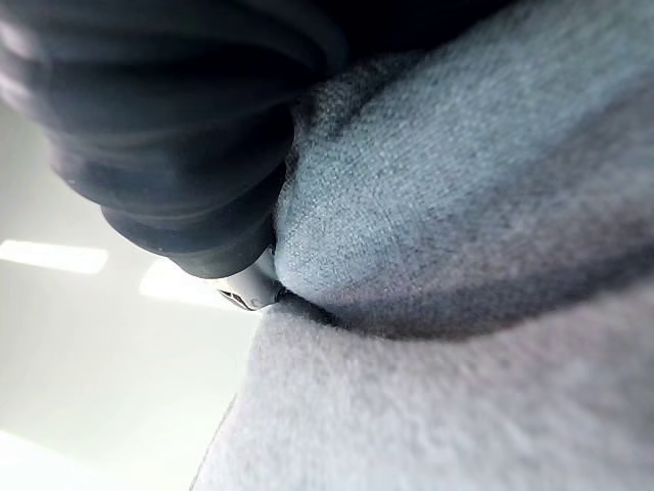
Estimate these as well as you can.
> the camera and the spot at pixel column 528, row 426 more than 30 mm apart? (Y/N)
Y
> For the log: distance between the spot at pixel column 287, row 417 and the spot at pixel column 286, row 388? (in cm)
0.7 cm
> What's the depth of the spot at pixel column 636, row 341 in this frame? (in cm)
3.3 cm
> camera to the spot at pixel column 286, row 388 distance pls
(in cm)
7.7 cm
